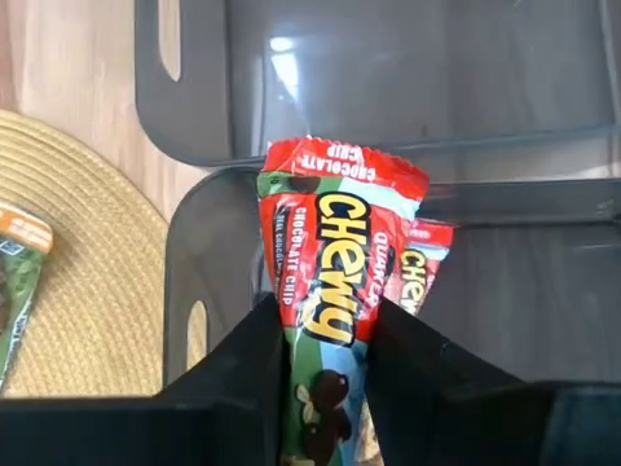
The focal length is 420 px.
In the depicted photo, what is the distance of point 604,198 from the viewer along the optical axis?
7.78 inches

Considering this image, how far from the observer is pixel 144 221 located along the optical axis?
0.21 metres

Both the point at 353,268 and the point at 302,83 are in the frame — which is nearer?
the point at 353,268

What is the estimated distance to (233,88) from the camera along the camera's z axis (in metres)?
0.21

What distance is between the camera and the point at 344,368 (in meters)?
0.08

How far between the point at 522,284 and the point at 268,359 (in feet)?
0.53

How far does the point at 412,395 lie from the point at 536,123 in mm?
181

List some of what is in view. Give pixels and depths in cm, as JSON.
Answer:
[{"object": "red Chewy bar", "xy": [329, 280], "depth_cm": 8.9}]

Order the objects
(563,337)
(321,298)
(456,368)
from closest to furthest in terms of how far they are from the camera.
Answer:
(456,368) → (321,298) → (563,337)

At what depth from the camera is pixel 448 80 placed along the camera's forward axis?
21.1 centimetres

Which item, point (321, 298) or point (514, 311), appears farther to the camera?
point (514, 311)

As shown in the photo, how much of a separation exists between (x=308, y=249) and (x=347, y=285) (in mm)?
11

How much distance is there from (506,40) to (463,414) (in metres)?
0.21

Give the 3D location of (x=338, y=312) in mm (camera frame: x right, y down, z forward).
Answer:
(5, 16, 86)

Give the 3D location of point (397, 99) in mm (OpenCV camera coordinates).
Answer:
(42, -66, 211)

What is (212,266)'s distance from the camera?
0.666 ft

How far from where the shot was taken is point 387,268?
0.09 m

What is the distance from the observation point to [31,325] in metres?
0.20
